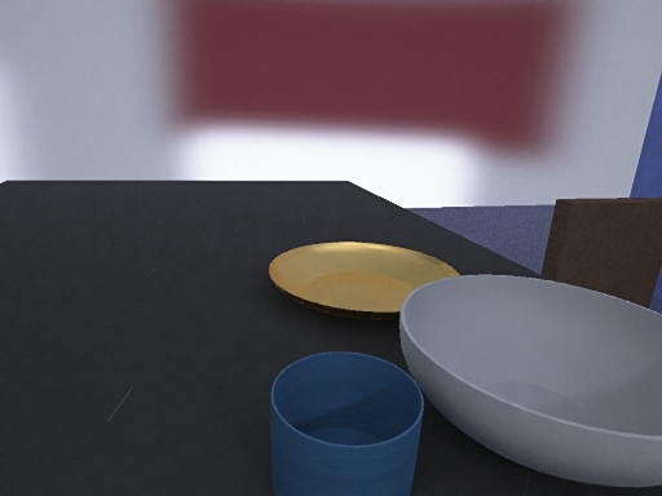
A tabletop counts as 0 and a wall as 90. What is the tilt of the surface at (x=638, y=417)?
about 32°
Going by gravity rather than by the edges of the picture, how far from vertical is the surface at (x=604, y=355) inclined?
about 46°
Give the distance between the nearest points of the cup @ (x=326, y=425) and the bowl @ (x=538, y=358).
about 10 mm
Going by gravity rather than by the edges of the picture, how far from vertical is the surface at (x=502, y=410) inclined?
about 1°
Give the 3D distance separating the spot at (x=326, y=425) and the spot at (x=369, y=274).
about 320 mm
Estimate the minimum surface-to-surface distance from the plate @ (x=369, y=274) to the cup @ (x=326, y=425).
about 132 mm
